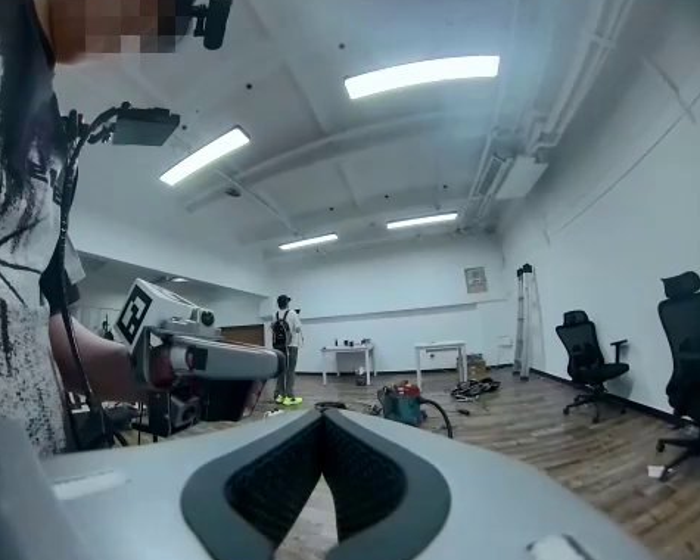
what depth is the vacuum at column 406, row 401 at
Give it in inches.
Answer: Around 85.6in.
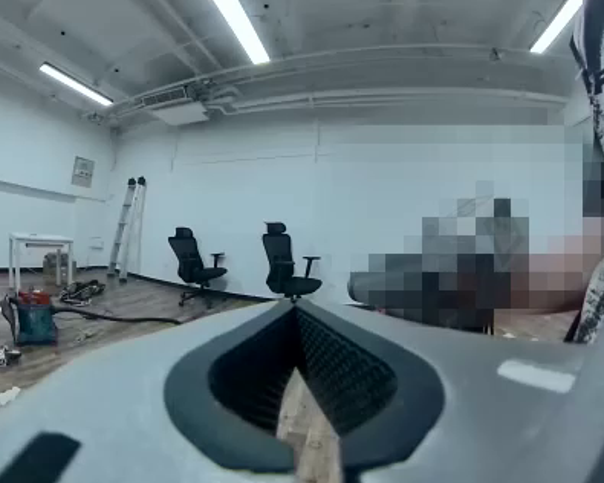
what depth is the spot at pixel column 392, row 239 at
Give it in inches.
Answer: Around 116.9in.
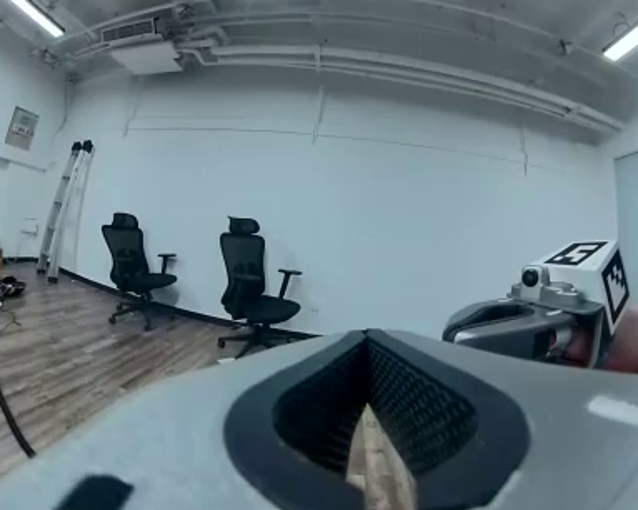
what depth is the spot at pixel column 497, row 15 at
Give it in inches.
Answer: Around 44.3in.
